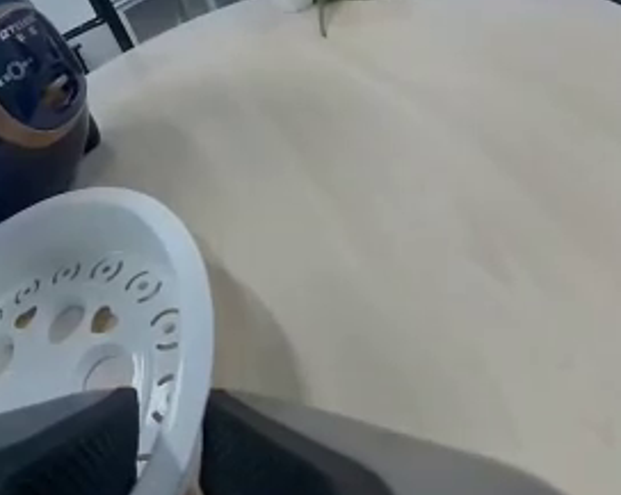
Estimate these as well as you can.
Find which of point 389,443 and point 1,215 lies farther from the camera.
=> point 1,215
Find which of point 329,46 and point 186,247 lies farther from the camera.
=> point 329,46
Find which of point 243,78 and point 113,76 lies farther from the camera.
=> point 113,76
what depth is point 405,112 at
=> 0.233 meters
